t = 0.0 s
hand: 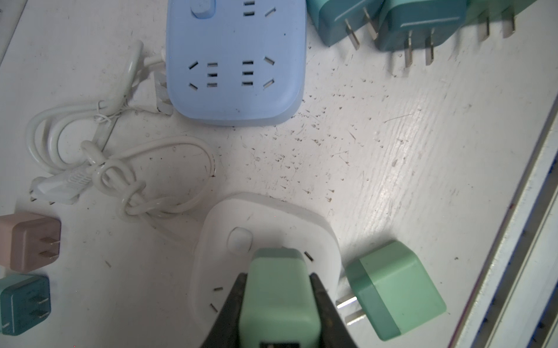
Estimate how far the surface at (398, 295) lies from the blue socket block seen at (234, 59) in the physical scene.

Around 17.6 cm, point to point.

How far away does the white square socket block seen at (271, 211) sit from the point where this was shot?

Roughly 13.1 cm from the viewpoint.

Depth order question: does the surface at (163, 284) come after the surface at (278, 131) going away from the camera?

Yes

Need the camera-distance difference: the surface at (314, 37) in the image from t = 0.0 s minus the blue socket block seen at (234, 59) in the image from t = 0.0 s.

Something like 2.0 cm.

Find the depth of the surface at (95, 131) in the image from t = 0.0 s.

The camera is 18.5 cm from the surface at (95, 131) in the image from t = 0.0 s.

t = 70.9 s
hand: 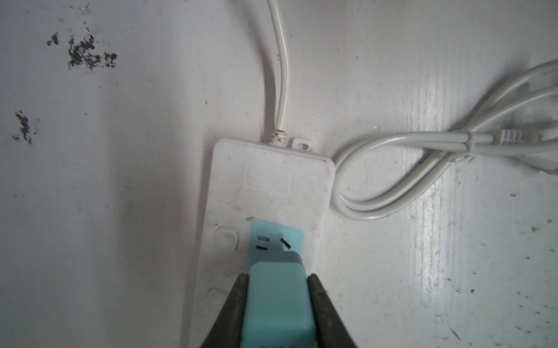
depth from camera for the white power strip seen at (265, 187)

12.2 cm or so.

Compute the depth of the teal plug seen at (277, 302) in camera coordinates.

I'd say 7.3 cm.

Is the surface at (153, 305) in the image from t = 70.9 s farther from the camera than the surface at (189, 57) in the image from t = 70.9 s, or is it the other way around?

the surface at (153, 305) in the image from t = 70.9 s

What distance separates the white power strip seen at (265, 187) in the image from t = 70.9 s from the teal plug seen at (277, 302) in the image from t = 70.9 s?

It's about 6.2 cm.

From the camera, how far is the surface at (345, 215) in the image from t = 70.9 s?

Roughly 14.8 cm from the viewpoint.

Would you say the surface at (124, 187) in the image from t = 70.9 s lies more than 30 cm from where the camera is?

No

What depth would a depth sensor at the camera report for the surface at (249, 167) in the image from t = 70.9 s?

Looks like 12.2 cm.

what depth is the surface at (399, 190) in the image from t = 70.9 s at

It's 13.9 cm away.

